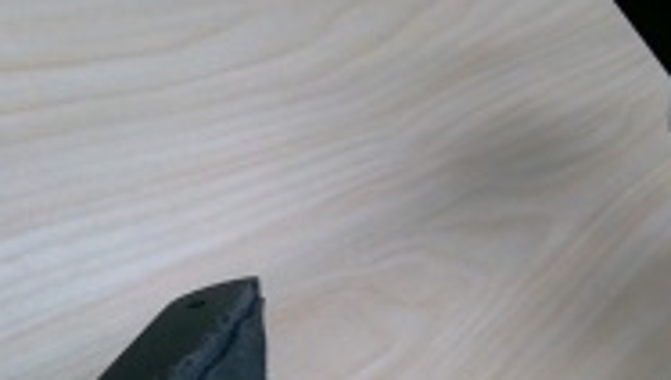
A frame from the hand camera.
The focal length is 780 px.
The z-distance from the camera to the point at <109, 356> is 227mm.
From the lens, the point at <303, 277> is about 274mm away.
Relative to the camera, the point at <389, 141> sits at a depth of 336mm.
